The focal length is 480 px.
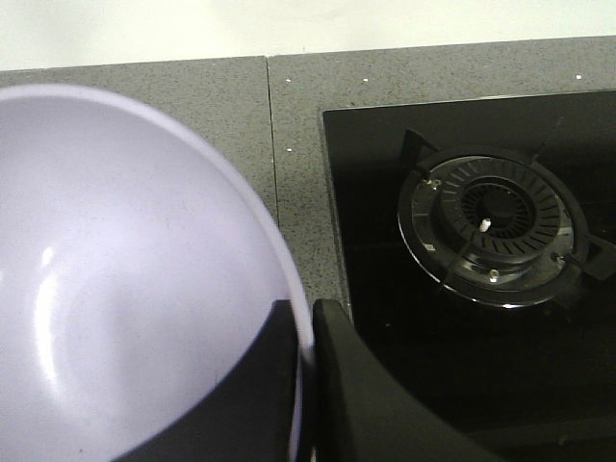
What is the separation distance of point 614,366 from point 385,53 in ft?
1.40

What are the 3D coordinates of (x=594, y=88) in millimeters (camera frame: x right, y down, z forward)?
(343, -152, 576)

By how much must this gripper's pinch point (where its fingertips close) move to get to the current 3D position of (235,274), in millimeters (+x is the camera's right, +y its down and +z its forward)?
(-22, -12, 24)

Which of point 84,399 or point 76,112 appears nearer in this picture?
point 76,112

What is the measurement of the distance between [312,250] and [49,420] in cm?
31.9

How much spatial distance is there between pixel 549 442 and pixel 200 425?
0.38 m

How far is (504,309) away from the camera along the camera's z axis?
419mm

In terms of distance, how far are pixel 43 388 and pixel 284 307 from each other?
97 mm

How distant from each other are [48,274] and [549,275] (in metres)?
0.41

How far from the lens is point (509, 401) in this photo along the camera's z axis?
378mm

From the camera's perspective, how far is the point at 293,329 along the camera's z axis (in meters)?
0.10

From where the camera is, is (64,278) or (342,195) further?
(342,195)

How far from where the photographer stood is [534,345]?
1.320 feet

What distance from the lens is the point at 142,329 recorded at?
0.16 meters

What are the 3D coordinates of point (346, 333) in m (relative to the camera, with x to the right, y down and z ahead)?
(0.008, 0.024, 0.097)

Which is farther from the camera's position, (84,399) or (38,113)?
(84,399)

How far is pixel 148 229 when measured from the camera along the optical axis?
0.15m

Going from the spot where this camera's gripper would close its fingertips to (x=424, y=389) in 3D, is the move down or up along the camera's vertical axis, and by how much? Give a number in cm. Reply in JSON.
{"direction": "down", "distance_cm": 11.0}

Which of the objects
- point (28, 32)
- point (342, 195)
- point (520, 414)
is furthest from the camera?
point (28, 32)

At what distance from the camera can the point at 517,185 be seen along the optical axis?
1.505ft

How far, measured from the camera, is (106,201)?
153mm

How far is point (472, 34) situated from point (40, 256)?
23.48 inches

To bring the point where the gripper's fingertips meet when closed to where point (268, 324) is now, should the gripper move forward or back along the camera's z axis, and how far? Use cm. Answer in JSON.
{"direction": "back", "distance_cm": 1.9}

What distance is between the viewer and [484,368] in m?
0.39

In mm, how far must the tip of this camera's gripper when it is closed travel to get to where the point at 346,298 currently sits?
313

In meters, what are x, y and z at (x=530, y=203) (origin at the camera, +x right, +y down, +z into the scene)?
(0.210, -0.011, 0.452)

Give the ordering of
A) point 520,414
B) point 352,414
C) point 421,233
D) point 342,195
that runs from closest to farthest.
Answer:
point 352,414, point 520,414, point 421,233, point 342,195
